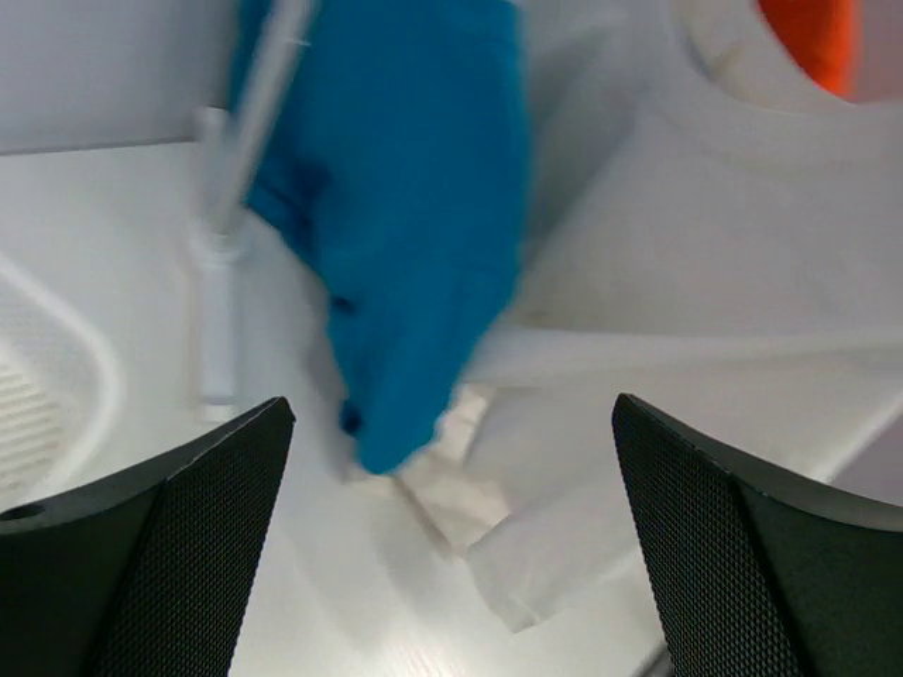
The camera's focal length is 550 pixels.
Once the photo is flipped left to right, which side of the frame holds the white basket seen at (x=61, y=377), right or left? right
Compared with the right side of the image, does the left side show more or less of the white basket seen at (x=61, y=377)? more
